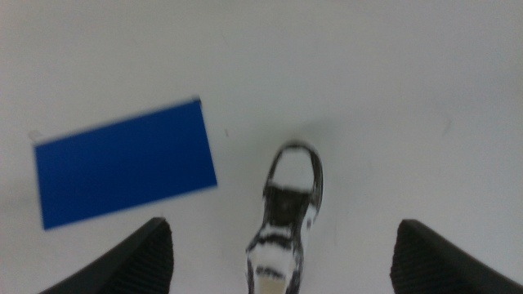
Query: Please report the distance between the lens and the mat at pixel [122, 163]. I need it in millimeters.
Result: 389
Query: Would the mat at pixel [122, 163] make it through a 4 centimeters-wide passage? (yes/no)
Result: No.
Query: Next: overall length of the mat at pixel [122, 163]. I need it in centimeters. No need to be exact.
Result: 19
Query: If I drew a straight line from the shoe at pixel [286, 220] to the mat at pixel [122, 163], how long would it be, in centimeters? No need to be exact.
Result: 19
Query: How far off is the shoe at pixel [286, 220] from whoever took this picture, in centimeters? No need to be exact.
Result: 29
